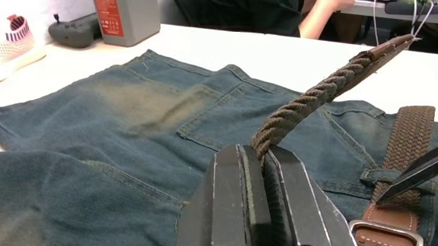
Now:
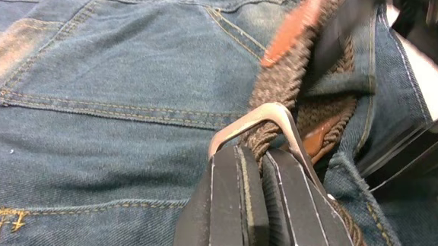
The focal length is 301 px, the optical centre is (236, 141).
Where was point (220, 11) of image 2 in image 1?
[330, 114]
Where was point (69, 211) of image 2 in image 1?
hidden
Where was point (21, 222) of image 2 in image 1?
hidden
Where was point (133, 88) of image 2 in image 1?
hidden
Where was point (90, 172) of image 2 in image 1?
hidden
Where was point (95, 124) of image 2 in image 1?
hidden
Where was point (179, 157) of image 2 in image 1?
hidden
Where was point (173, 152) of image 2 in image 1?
hidden
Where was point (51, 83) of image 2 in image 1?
[212, 132]
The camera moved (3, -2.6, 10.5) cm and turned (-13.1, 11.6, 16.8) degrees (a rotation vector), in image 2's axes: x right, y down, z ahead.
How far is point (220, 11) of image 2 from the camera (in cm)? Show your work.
Same point in image 1: (330, 114)
Lens distortion: small
Without the rotation = (330, 114) rotated by (13.1, -11.6, -16.8) degrees = (248, 27)
Shift in x = 248 - 220 = 28 px
Pixels from centre = 248 - 236 = 12 px
Depth = (focal length · move right - pixels from centre · move ahead) / shift = (301 · 3 - 12 · 10.5) / 28 = (903 - 126) / 28 = 777 / 28 = 27.8 cm
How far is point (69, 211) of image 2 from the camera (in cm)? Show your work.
Same point in image 1: hidden, so can't triangulate
Depth by eye ≈ 14.9 cm
